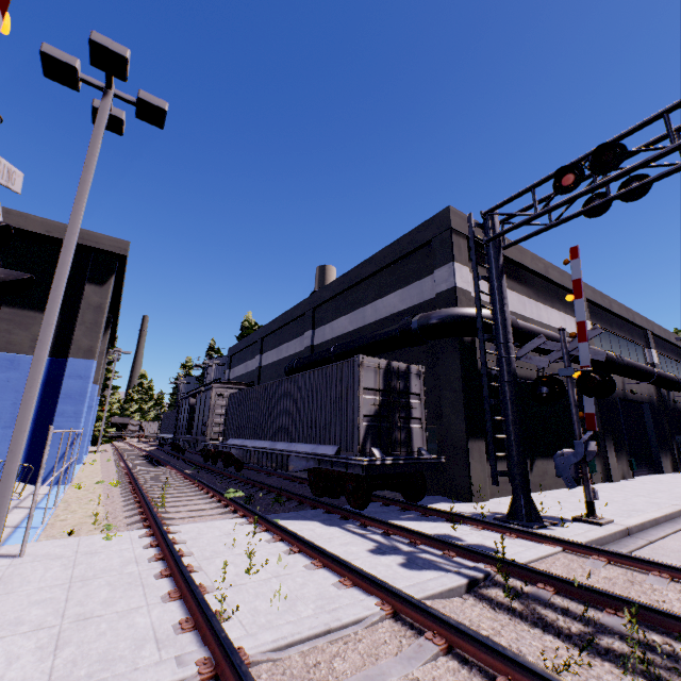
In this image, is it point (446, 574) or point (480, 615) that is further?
point (446, 574)

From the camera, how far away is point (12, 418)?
13336 millimetres

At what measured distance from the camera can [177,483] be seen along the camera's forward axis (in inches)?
543

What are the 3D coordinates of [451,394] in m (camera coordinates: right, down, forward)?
(3.94, 1.91, 12.08)

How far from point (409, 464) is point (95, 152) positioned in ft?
34.5

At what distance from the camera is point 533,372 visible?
1509cm

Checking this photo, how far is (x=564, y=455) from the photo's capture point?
9203mm

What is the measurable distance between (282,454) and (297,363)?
27.3 ft

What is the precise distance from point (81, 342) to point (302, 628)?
15.7 m

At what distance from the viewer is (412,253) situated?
50.4 feet

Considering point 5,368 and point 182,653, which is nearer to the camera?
point 182,653

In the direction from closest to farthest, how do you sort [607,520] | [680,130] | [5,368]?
[680,130] → [607,520] → [5,368]

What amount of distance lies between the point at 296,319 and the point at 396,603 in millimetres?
21306

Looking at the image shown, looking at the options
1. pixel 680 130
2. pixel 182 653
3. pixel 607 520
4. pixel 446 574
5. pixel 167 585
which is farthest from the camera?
pixel 607 520

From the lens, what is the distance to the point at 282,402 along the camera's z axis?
12969 millimetres

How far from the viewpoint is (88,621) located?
373cm

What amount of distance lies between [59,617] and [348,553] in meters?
4.02

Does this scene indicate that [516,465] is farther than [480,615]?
Yes

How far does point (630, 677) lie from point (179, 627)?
178 inches

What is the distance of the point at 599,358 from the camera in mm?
9258

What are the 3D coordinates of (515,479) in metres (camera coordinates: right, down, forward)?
(4.45, 3.53, 8.65)

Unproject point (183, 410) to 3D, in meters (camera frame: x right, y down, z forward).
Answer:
(-12.70, 5.64, 27.56)

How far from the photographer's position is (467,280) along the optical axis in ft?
43.6
